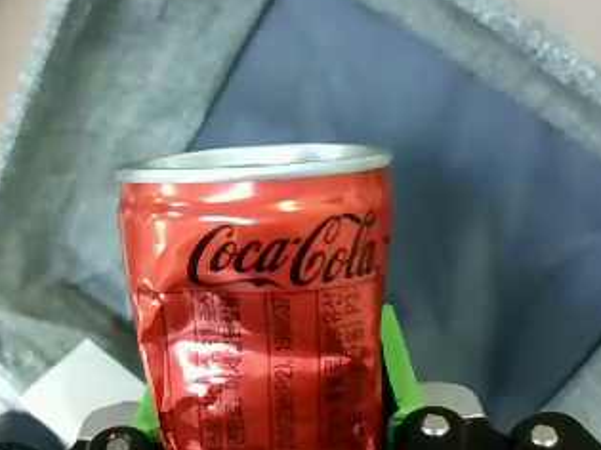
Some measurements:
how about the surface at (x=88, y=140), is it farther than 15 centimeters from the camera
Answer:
Yes
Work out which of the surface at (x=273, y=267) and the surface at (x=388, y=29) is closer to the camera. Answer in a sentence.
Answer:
The surface at (x=273, y=267) and the surface at (x=388, y=29) differ in depth, and the closer of them is the surface at (x=273, y=267).
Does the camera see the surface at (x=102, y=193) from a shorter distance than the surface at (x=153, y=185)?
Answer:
No
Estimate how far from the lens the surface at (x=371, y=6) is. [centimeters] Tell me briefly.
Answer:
The scene depth at the surface at (x=371, y=6) is 27 centimeters.
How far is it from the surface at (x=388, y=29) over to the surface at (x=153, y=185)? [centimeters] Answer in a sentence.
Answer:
A string stretched from the surface at (x=388, y=29) to the surface at (x=153, y=185) would measure 20 centimeters.
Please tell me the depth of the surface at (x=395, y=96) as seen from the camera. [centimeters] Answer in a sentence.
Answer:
The photo places the surface at (x=395, y=96) at a depth of 29 centimeters.
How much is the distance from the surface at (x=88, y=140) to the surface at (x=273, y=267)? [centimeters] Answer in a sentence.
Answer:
The segment joining the surface at (x=88, y=140) and the surface at (x=273, y=267) has a length of 19 centimeters.
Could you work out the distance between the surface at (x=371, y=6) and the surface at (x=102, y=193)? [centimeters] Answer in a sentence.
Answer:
The real-world distance between the surface at (x=371, y=6) and the surface at (x=102, y=193) is approximately 14 centimeters.
